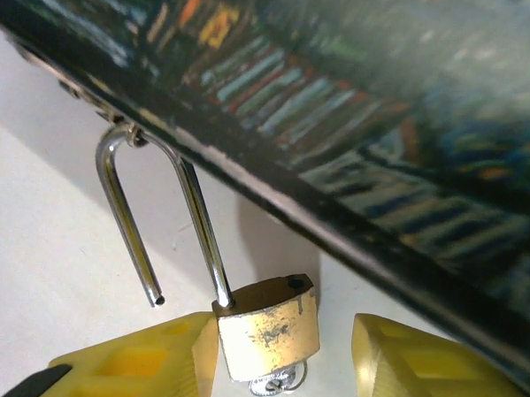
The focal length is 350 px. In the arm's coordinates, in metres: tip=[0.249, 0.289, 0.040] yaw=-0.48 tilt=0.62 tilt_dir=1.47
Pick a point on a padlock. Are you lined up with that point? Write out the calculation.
Padlock: at (268, 322)
Going straight down, the gripper lands at: (286, 329)
Error right in the picture ≈ -0.004 m
Error up in the picture ≈ 0.003 m
Picture right, in the arm's axes = (cos(yaw), sin(yaw)) = (cos(-0.48), sin(-0.48)) = (0.887, -0.462)
Picture up, in the arm's axes = (-sin(yaw), cos(yaw)) = (0.462, 0.887)
Move = error right × picture right + error up × picture up = -0.004 × (0.887, -0.462) + 0.003 × (0.462, 0.887) = (-0.002, 0.005) m
Goal = tip + move = (0.249, 0.289) + (-0.002, 0.005) = (0.247, 0.294) m
Length of the move = √((-0.002)² + 0.005²) = 0.005 m
Lined up (within 0.02 m)? 0.005 < 0.02, so yes
